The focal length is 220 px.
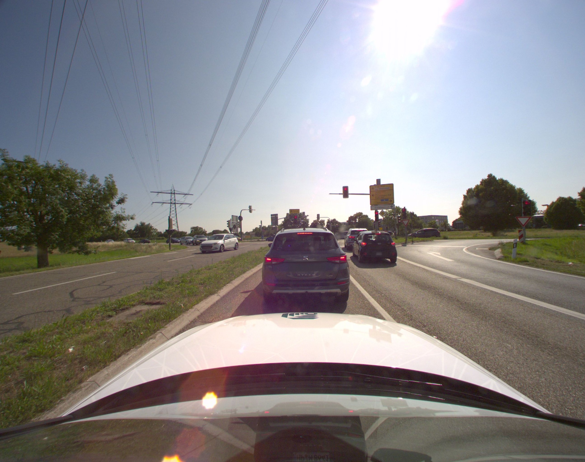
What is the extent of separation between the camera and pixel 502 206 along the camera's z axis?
3473 centimetres

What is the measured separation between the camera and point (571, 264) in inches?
348

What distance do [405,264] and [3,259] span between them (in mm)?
46333

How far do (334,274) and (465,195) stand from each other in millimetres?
48065

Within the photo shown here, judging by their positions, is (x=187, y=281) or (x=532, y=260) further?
(x=532, y=260)

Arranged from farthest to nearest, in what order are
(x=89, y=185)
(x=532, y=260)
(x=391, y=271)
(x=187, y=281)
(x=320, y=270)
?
(x=89, y=185), (x=532, y=260), (x=391, y=271), (x=187, y=281), (x=320, y=270)

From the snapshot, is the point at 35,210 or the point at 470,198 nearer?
the point at 35,210

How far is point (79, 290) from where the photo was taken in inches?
232

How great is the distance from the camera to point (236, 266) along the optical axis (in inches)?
338

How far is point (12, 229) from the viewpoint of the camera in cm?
954

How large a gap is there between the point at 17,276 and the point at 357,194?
82.0 feet

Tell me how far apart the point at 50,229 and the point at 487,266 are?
21240 millimetres

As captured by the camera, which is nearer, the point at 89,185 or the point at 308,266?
the point at 308,266

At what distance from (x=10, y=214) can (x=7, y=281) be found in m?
7.14

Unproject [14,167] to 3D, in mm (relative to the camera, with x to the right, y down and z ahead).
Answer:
(-12775, -2788, 9911)

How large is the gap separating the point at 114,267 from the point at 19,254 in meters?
39.5

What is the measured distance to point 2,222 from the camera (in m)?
10.8

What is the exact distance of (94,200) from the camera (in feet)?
46.4

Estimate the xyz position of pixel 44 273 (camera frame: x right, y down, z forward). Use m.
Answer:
(-10.15, 1.74, 8.80)

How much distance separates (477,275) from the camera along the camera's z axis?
7097mm

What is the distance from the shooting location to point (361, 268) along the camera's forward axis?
8.67 meters

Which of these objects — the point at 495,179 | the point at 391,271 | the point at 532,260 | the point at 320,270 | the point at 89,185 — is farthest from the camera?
the point at 495,179

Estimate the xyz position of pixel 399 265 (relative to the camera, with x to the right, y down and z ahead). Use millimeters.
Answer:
(4347, 1491, 9225)
